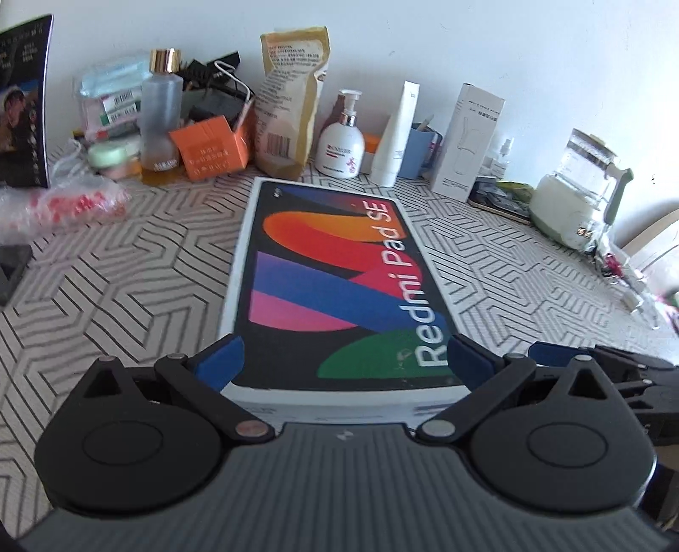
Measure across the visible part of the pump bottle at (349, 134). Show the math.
Real size ≈ 6.4 cm
Edges: (324, 129), (363, 137)
Size in the image = √((363 − 324)² + (137 − 129)²) = 40 px
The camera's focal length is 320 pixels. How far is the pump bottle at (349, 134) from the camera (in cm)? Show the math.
Distance = focal length × real size / size in the image = 320 × 6.4 / 40 = 51.2 cm
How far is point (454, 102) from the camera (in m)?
0.561
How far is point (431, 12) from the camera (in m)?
0.446
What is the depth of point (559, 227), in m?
0.524
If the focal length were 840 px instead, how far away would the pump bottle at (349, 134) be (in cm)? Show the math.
Distance = focal length × real size / size in the image = 840 × 6.4 / 40 = 134.4 cm
